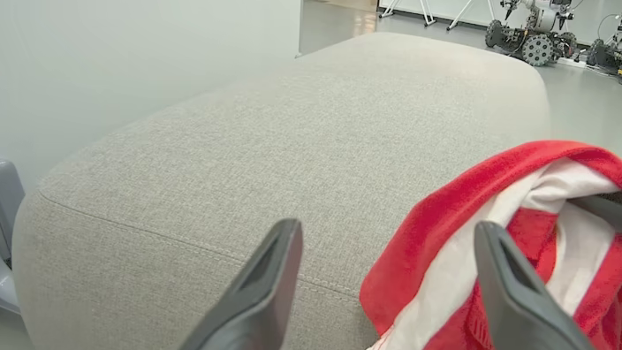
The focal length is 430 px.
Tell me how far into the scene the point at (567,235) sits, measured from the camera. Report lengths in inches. around 6.6 inches
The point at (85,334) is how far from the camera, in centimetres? around 41.8 centimetres
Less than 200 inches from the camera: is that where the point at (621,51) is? yes
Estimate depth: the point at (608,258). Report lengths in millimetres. around 161 millimetres
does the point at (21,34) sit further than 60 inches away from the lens no
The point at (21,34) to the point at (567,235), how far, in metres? around 0.742 metres
